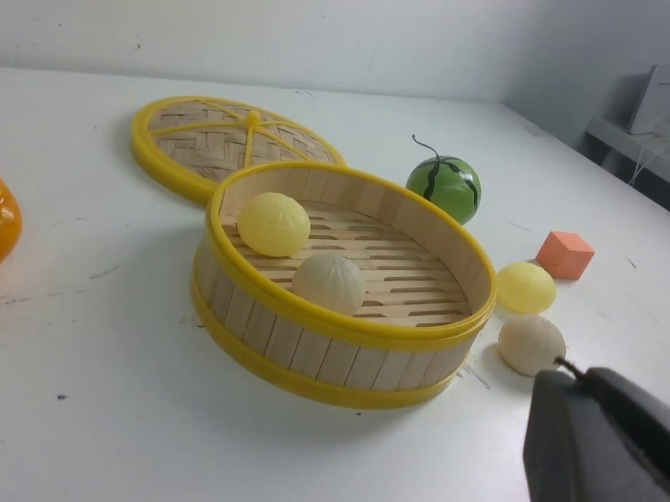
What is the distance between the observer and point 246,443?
1.175ft

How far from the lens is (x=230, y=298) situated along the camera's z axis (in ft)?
1.31

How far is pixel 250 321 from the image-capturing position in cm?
39.2

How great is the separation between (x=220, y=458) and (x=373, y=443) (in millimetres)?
96

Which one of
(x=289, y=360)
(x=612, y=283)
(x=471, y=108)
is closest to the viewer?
(x=289, y=360)

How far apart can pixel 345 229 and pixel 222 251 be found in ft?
0.49

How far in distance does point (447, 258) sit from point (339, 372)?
17.3 cm

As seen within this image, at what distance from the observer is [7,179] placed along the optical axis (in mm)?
499

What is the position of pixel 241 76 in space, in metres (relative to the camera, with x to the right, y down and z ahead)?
(-0.123, -0.229, 0.827)

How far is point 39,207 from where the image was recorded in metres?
0.48

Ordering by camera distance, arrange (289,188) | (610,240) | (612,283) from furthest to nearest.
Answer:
(610,240) → (612,283) → (289,188)

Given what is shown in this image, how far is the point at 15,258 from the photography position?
1.402 feet

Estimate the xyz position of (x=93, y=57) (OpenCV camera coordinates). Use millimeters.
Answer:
(-272, -219, 715)

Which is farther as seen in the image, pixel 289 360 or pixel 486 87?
pixel 486 87

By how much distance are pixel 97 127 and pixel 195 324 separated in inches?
11.36

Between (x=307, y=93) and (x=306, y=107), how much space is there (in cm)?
5.4

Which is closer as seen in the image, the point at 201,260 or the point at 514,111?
the point at 201,260

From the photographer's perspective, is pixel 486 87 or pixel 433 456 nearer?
pixel 433 456

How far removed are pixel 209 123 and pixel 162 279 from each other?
0.21 meters

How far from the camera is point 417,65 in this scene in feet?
3.21

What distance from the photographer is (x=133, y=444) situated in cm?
33.6

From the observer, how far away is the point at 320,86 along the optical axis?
2.969 feet

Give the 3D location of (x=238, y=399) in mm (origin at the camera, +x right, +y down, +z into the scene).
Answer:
(-59, 91, 384)
